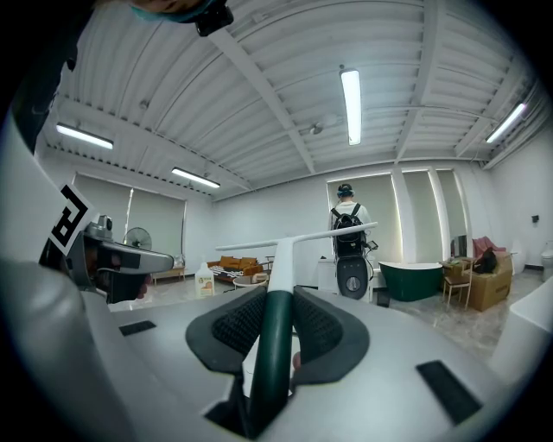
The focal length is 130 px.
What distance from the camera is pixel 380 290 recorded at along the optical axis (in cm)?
212.2

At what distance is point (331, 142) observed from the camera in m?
2.219

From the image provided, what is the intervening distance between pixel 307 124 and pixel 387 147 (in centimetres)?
194.8

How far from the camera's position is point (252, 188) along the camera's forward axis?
148.08 inches

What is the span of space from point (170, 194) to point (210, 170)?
1957 millimetres

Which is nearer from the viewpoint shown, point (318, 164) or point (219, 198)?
point (318, 164)

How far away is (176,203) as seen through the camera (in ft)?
11.648

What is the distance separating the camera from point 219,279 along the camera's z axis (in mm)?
3545

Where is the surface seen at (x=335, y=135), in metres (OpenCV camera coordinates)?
(1.001, -1.609, 2.012)

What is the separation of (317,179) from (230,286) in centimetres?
357.4

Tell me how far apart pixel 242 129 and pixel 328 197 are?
7.619ft

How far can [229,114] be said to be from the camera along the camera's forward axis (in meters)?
1.501

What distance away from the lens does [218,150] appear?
89.64 inches

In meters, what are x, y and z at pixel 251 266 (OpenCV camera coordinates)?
(-0.713, 1.069, 3.127)

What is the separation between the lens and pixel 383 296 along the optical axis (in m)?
1.824

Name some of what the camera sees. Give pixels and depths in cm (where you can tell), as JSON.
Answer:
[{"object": "handle", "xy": [275, 341], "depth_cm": 7.4}, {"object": "blade", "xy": [297, 240]}]

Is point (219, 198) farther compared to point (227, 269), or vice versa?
point (219, 198)

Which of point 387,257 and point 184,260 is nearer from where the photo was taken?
point 387,257
